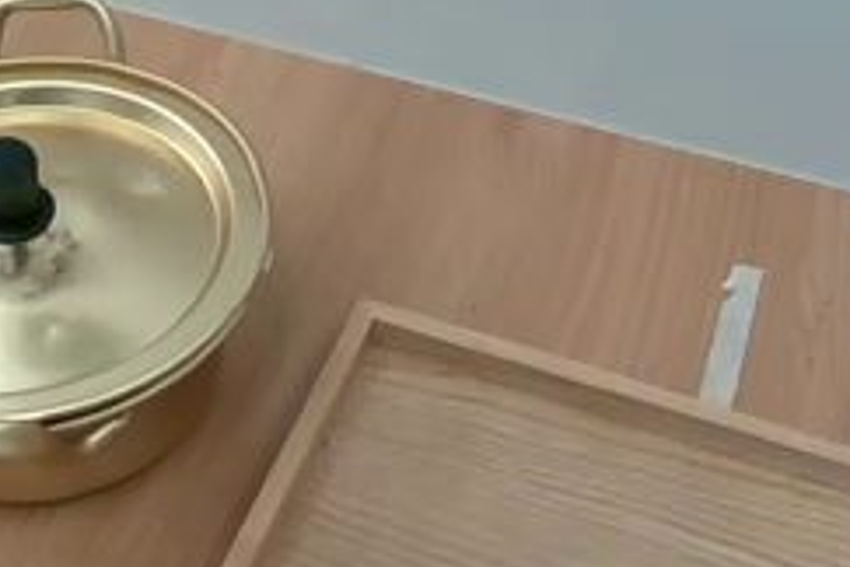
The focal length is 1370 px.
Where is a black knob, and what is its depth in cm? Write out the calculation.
Location: (12, 211)
Edges: (6, 137), (14, 242)
Apparent size = sqrt((14 - 6)^2 + (242 - 137)^2) = 105 px
Real size ≈ 3.4 cm
Distance from the camera = focal length * real size / apparent size = 1370 * 3.4 / 105 = 44.4 cm
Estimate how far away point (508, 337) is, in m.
0.514
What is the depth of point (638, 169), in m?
0.573
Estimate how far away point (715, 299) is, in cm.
52.5
